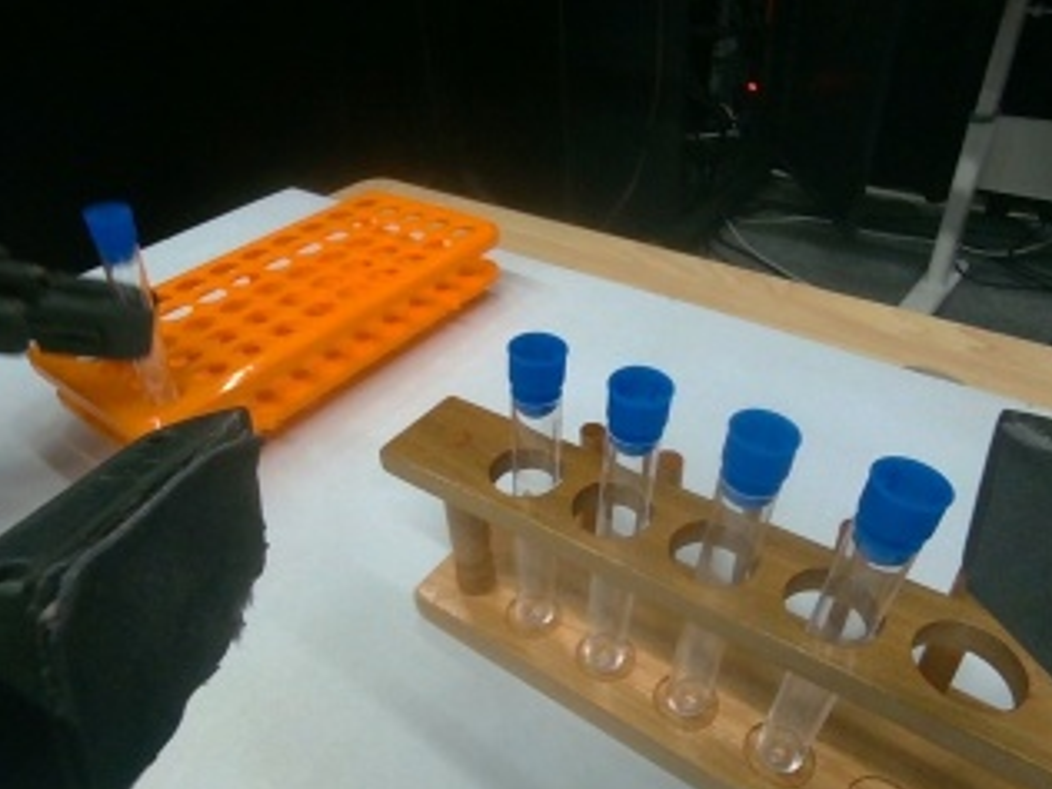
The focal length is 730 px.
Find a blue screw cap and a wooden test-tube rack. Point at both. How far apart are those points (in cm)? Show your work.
Blue screw cap: pixel (910, 494), depth ≈ 14.5 cm
Wooden test-tube rack: pixel (1003, 754), depth ≈ 14.2 cm
Offset in the image plane ≈ 5.4 cm
Depth offset = 14.5 − 14.2 = 0.3 cm
Distance = √(offset in the image plane² + depth offset²) = √(5.4² + 0.3²) = 5.4 cm
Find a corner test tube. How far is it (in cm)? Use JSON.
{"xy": [640, 387], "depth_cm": 18.3}
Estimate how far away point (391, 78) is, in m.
1.639
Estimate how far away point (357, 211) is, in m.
0.487
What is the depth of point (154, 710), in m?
0.066
